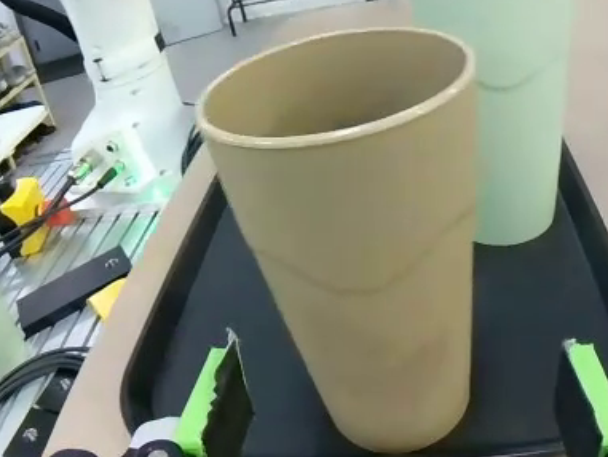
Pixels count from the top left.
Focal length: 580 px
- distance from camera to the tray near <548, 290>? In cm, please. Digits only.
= 30.1
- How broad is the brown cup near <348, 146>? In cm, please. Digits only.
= 7.1
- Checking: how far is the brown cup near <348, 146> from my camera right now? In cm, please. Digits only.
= 14.0
